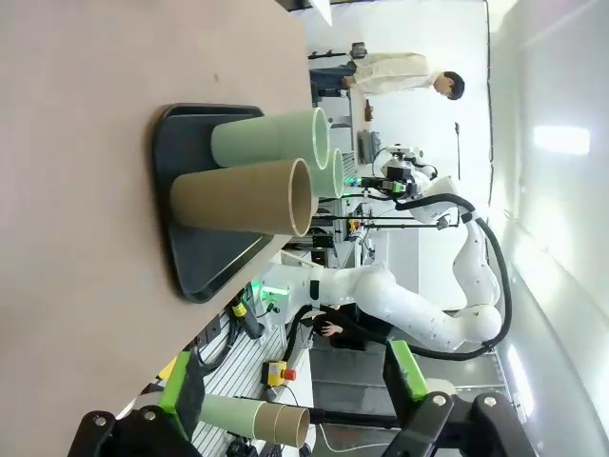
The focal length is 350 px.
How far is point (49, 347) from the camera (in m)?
0.229
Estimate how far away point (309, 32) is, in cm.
307.2
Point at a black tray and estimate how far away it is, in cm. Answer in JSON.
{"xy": [206, 257], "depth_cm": 47.5}
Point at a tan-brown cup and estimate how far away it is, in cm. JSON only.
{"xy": [265, 197], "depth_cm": 34.9}
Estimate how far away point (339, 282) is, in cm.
97.3
